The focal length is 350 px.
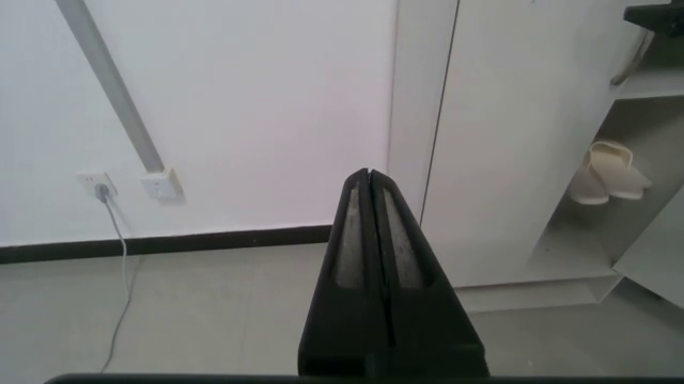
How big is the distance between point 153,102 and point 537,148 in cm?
71.6

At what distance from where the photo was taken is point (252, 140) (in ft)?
2.585

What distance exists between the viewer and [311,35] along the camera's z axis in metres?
0.651

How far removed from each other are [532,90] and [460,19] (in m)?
0.147

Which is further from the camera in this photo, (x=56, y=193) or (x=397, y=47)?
(x=56, y=193)

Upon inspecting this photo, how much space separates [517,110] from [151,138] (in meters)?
0.720

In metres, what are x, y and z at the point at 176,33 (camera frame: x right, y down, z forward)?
(-0.298, -0.298, 0.632)

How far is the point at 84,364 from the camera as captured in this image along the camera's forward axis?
80.9 cm

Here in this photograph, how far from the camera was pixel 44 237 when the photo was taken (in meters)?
0.946

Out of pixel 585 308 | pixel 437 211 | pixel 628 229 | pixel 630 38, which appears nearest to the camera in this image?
pixel 630 38

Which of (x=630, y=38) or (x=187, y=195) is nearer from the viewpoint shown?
(x=630, y=38)

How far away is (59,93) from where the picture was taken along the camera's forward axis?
2.259ft

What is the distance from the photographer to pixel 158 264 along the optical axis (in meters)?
0.987

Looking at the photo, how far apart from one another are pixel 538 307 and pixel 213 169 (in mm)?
881

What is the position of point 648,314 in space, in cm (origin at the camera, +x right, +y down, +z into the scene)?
(76.8, 29.3, 86.2)

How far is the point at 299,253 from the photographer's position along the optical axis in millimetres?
1005

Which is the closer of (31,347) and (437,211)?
(437,211)

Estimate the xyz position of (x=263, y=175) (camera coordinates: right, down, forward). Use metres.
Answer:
(-0.189, -0.053, 0.857)

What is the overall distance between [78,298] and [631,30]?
125.1 centimetres

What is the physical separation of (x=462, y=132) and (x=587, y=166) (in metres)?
0.413

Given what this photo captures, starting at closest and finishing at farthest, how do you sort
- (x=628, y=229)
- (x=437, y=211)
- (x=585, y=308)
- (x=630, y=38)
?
(x=630, y=38) < (x=437, y=211) < (x=628, y=229) < (x=585, y=308)

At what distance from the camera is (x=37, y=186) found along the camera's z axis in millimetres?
835

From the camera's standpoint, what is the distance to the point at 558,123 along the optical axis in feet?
1.602
